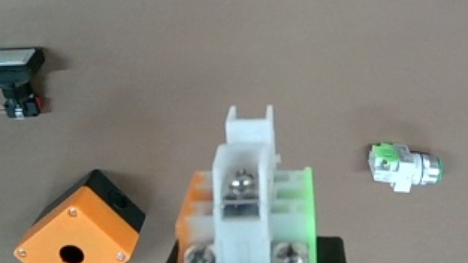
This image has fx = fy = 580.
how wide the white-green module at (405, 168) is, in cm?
The white-green module at (405, 168): about 4.3 cm.
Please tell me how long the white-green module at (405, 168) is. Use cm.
Around 7.0 cm, longest side.
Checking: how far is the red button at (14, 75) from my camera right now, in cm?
It's 48.3 cm away.
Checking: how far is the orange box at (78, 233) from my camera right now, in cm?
The depth is 49.7 cm.
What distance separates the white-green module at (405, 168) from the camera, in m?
It's 0.514 m away.
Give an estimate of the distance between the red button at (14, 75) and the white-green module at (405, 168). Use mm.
Around 345 mm, point to point.
